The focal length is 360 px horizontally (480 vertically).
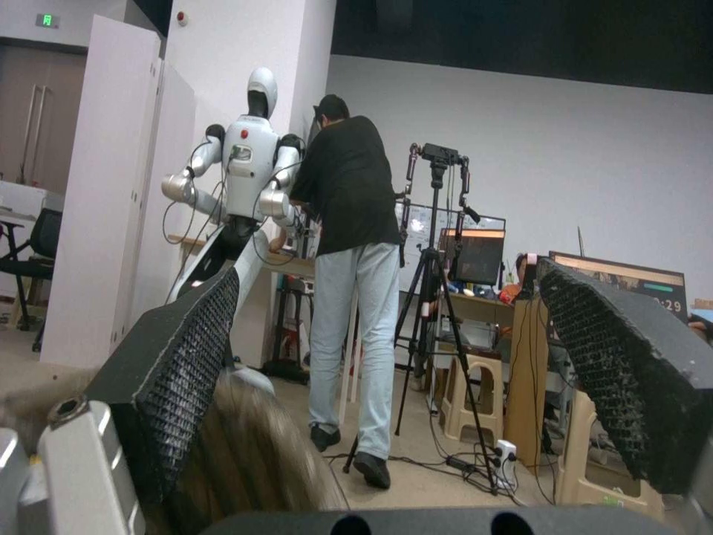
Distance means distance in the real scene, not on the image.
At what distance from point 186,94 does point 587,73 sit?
4226 mm

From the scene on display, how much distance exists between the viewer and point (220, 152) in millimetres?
1733

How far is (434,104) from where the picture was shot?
4.349m

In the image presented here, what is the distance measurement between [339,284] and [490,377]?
3.770 feet

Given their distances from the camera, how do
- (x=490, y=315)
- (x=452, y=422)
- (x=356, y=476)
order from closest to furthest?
(x=356, y=476), (x=452, y=422), (x=490, y=315)

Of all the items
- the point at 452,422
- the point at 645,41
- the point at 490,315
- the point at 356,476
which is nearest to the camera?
the point at 356,476

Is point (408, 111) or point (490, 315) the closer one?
point (490, 315)

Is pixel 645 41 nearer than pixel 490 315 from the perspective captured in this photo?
No

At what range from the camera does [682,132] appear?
13.119 feet

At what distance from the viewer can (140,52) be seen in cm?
227.9

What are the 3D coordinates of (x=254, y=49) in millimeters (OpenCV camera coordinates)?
(-848, -1335, 2915)

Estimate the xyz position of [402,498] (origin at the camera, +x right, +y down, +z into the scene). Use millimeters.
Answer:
(172, 673, 1408)

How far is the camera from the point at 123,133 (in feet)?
7.368

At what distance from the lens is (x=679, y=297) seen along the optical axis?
169.8 cm

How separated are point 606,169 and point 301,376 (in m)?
3.820

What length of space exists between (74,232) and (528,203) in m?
4.224

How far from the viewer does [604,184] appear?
4.081 m

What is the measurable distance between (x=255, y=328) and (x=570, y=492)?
6.571 feet

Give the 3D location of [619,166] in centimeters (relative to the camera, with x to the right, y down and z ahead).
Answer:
(295.8, -86.8, 406.7)

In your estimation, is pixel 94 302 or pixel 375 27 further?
pixel 375 27

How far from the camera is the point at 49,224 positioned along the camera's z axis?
8.651 ft

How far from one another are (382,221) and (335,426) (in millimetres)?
759

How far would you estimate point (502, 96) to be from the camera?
4259 millimetres
